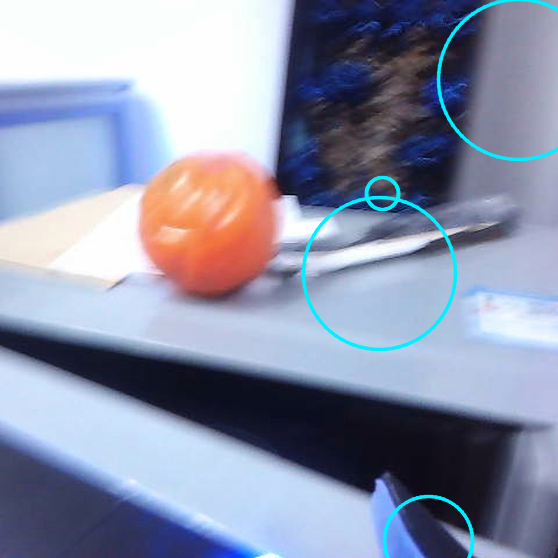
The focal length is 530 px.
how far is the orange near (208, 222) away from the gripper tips Approximately 16.9 cm.
